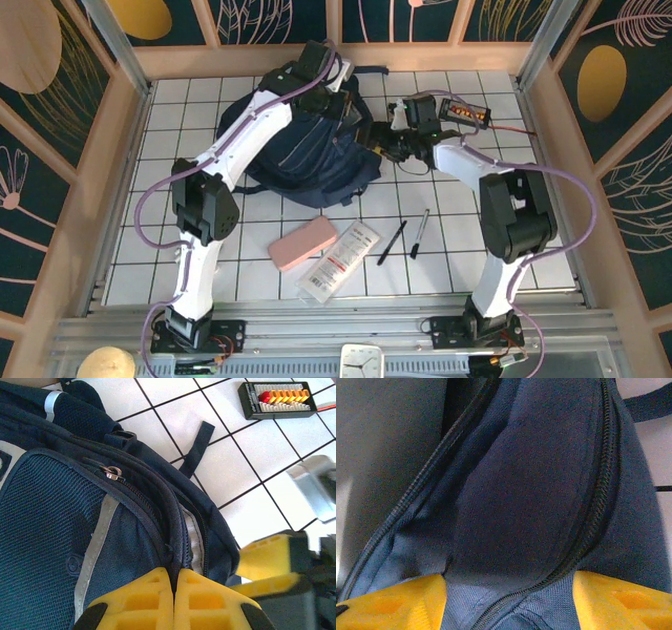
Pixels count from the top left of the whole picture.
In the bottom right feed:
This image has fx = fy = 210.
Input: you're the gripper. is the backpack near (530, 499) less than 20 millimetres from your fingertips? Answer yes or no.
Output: no
